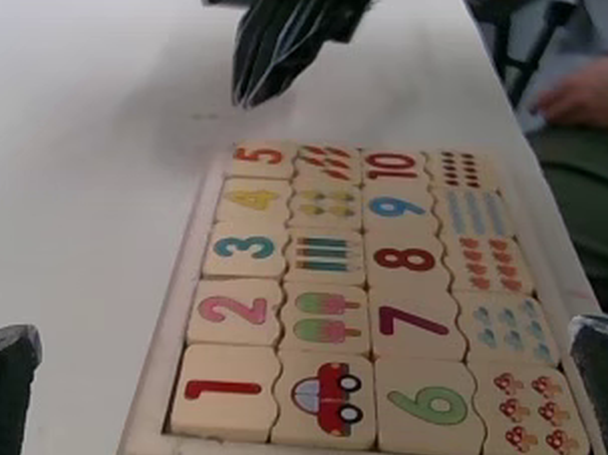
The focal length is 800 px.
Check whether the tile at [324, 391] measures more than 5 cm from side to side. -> no
